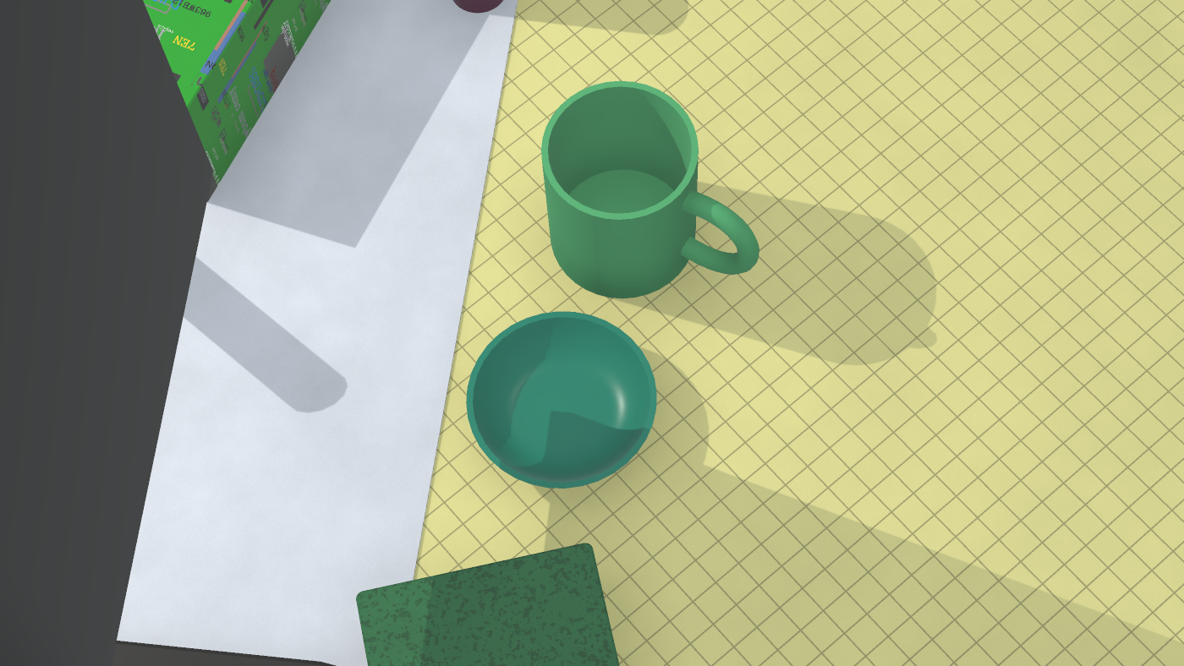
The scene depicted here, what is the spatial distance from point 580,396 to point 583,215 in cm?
9.4

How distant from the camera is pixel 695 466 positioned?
0.97m

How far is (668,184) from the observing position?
1.02 metres

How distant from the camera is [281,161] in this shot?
40.93 inches

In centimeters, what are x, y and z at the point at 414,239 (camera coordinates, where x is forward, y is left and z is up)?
(102.1, 8.5, 4.5)

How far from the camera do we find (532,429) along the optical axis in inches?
38.46

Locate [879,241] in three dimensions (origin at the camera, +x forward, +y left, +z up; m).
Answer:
(1.014, -0.137, 0.044)

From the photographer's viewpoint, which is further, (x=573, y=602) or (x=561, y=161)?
(x=561, y=161)

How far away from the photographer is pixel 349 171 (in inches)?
40.80

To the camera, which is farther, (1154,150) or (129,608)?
(1154,150)

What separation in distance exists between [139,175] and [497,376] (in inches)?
9.64

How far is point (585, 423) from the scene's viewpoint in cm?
97.7

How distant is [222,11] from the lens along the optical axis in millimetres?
987

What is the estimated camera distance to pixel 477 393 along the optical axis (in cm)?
97.1

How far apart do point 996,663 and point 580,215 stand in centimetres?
26.8

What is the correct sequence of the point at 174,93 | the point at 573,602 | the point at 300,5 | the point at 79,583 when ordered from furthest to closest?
1. the point at 300,5
2. the point at 573,602
3. the point at 174,93
4. the point at 79,583

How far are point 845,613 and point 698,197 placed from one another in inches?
7.70
